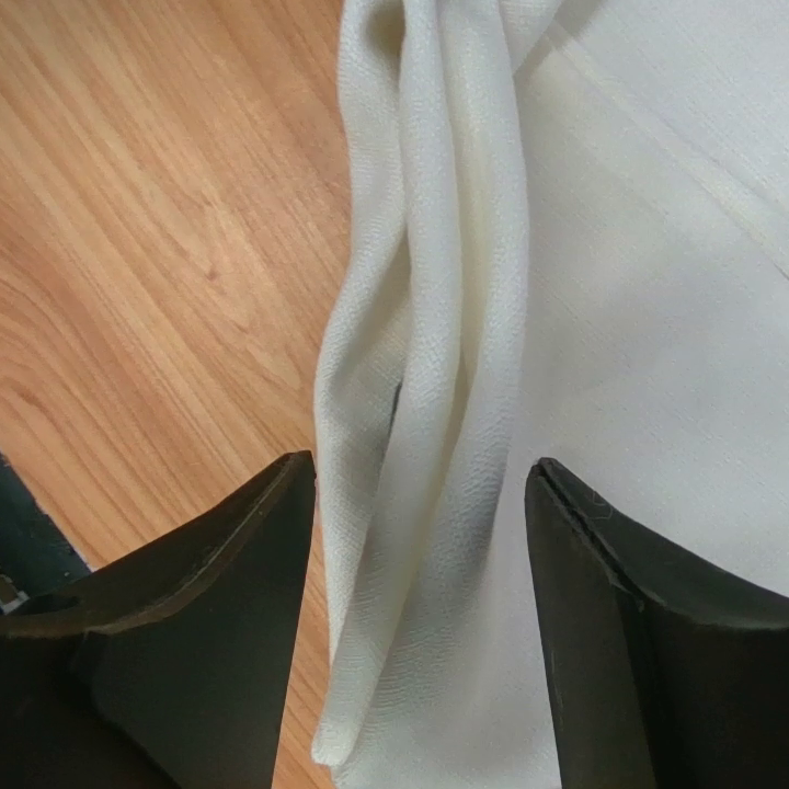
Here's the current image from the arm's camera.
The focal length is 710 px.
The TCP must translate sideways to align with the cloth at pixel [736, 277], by 2.9 in to the right.
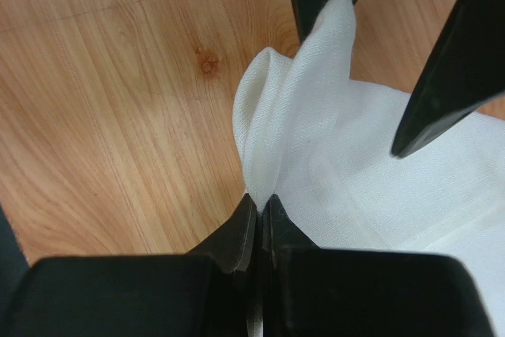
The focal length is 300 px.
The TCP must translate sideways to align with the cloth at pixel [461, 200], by 4.8 in to the right.
